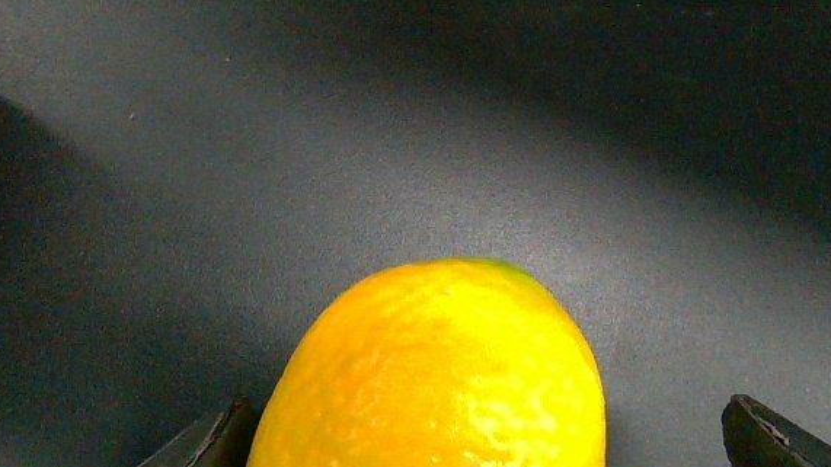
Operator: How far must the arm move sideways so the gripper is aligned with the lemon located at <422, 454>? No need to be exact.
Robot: Left: 1 cm.
